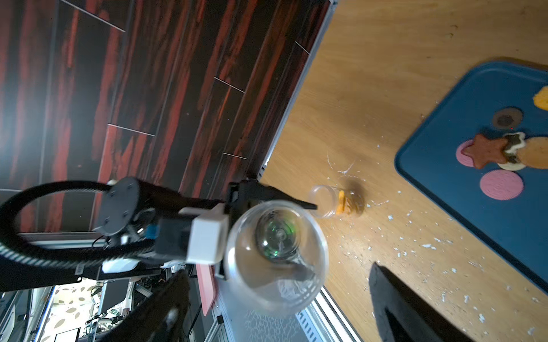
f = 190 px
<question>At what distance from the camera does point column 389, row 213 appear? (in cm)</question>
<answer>40.3 cm</answer>
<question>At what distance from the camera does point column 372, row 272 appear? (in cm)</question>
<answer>9.6 cm</answer>
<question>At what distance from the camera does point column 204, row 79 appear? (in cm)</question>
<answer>59.8 cm</answer>
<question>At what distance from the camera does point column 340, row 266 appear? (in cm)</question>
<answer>46.6 cm</answer>
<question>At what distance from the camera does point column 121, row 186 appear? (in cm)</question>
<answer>19.7 cm</answer>
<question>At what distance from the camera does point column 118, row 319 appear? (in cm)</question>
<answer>272.0 cm</answer>
